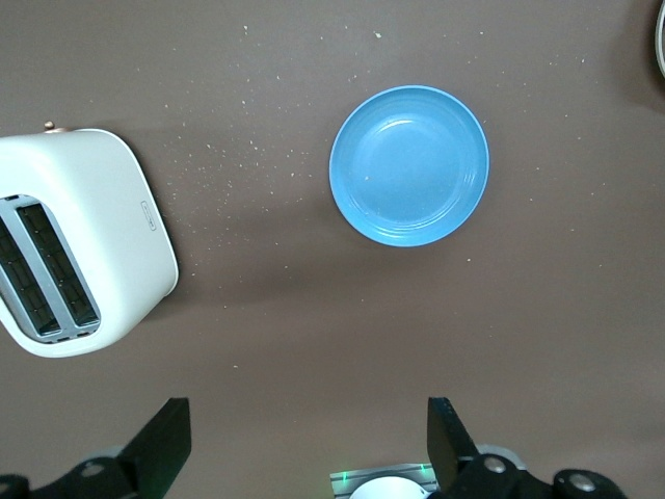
lens-to-blue plate at [409, 163] distance ... 51 cm
further back: the white toaster at [73, 238] or the spot at [365, 363] ... the spot at [365, 363]
camera-to-spot at [398, 255] distance ... 56 cm
the white toaster at [73, 238] distance from the blue plate at [409, 163] ... 38 cm
camera-to-spot at [439, 155] distance ... 51 cm
the spot at [535, 167] camera range ... 52 cm
